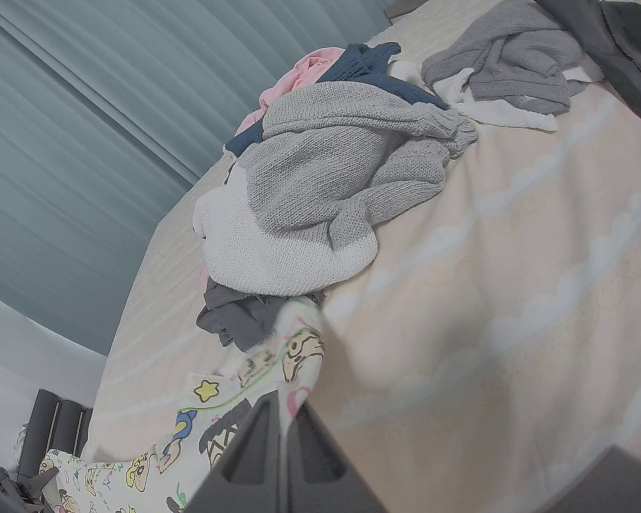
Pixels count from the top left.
| depth of the point at (125, 342) | 0.414 m |
| the point at (365, 163) distance to camera | 0.191 m |
| range to the point at (291, 174) | 0.183 m |
| depth to the point at (165, 149) | 0.889 m |
